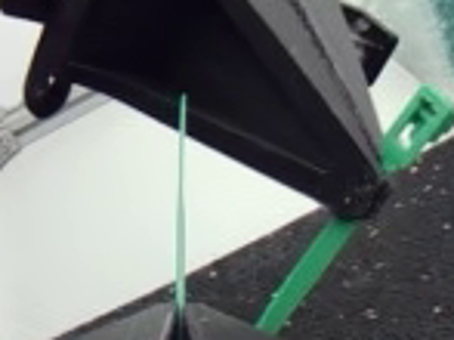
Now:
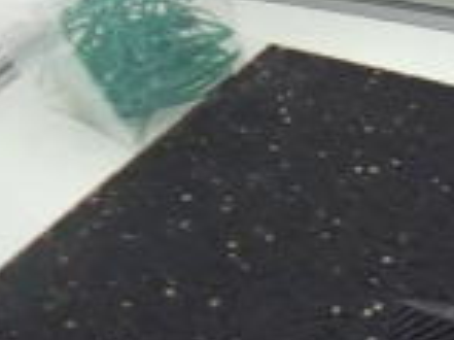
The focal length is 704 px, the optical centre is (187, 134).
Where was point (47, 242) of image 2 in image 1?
hidden
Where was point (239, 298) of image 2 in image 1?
out of view
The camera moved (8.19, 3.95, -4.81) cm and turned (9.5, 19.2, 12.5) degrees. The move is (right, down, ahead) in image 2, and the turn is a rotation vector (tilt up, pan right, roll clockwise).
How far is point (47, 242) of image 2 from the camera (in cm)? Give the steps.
In image 1: hidden, so can't triangulate
Depth by eye ≈ 54.9 cm
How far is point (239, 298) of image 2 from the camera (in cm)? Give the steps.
In image 1: out of view, so can't triangulate
Depth by eye ≈ 42.0 cm
